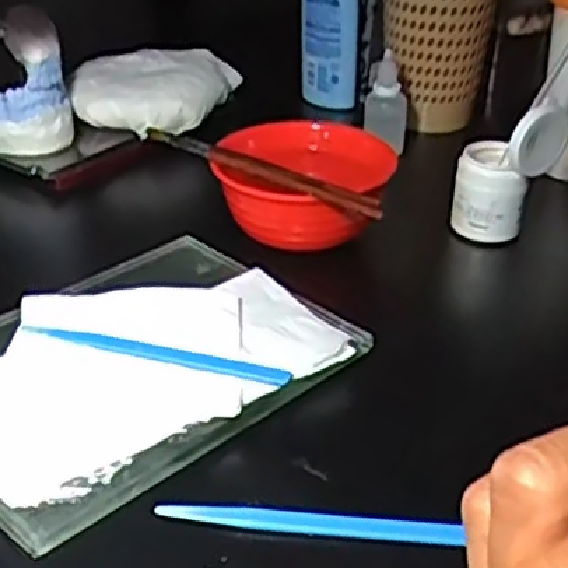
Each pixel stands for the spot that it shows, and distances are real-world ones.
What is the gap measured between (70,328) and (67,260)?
0.785ft

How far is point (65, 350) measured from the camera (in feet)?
1.41

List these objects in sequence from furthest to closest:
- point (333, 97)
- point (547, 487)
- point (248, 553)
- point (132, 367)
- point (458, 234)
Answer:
point (333, 97), point (458, 234), point (132, 367), point (248, 553), point (547, 487)

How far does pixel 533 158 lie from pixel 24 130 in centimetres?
33.6

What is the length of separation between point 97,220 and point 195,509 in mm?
368

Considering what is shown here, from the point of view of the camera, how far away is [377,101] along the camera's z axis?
0.64 m

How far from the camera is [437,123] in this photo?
692 millimetres

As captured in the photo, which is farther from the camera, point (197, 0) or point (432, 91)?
point (197, 0)

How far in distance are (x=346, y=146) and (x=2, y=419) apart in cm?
28.4

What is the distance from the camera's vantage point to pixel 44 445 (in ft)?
1.23

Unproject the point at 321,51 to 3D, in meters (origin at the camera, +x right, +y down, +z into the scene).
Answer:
(0.029, -0.184, 0.710)

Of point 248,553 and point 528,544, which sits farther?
point 248,553

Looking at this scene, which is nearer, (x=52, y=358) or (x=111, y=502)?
(x=111, y=502)

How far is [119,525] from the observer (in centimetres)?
35.1

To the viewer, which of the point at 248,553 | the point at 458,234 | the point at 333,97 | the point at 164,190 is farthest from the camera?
the point at 333,97

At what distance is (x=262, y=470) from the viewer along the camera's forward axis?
0.38 metres

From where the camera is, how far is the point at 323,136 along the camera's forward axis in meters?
0.57

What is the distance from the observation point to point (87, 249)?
26.71 inches

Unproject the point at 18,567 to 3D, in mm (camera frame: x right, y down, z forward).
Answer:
(-102, 109, 336)

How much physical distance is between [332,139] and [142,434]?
0.859 ft

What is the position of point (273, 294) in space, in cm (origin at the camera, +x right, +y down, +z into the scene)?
(-0.6, 0.6, 47.4)

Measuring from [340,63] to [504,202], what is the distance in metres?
0.23

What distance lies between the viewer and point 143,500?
36.2 centimetres
